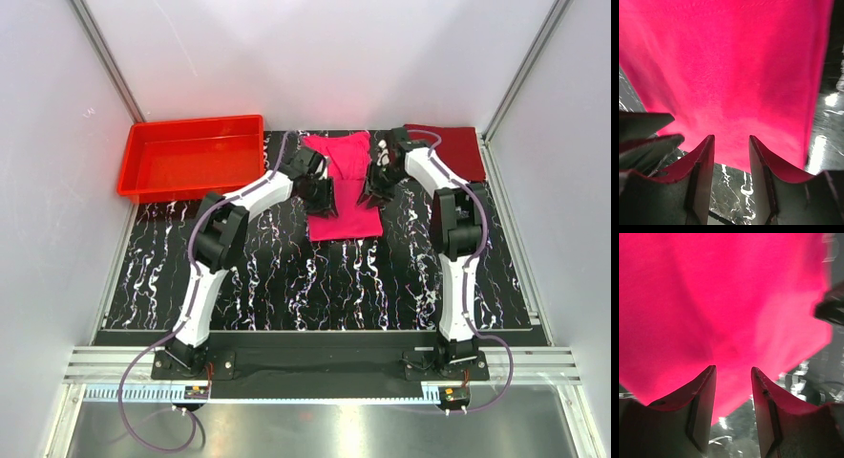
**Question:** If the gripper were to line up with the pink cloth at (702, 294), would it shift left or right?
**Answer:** left

